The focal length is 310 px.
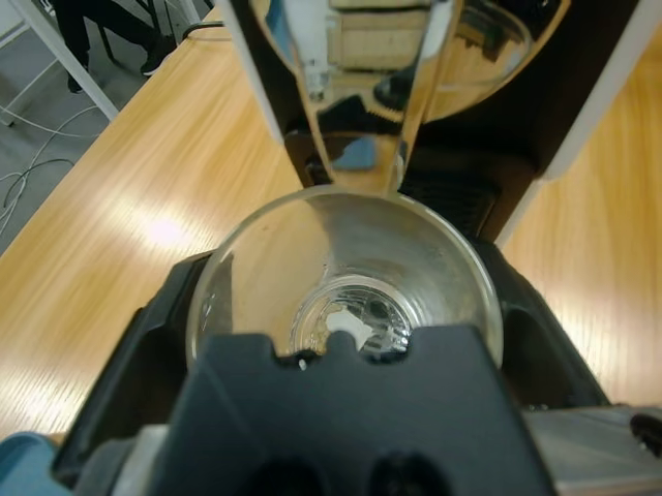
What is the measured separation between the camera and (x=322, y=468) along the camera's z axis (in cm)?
4.1

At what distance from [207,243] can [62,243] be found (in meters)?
0.15

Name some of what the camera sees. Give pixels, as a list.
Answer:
- clear glass tumbler [348,280]

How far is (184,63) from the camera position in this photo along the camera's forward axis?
380mm

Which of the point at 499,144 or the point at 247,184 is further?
the point at 247,184

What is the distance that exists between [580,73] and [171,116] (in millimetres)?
378

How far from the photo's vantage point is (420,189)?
11.2 centimetres

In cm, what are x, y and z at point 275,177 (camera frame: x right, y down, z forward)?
(-5.5, -8.0, 27.1)

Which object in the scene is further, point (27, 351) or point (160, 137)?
point (160, 137)

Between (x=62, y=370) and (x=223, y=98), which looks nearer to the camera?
(x=62, y=370)

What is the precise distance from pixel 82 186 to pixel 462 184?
0.37 meters

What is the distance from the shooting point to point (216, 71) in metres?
0.36

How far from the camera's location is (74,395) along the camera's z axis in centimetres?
21.1

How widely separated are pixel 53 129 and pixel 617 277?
2.58m

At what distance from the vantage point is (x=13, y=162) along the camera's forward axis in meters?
1.70

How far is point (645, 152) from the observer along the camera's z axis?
22.3 cm

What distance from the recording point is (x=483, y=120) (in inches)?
3.35

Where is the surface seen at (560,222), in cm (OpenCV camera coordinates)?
(15.3, -3.1, 21.0)
